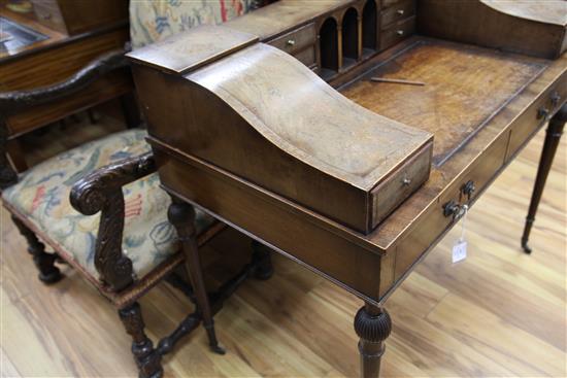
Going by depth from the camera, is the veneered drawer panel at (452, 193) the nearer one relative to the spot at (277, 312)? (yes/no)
yes
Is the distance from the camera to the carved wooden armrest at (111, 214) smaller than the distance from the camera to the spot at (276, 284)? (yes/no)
yes
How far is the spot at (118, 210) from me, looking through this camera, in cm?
173.9 cm
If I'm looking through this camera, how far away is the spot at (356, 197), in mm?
1366 mm
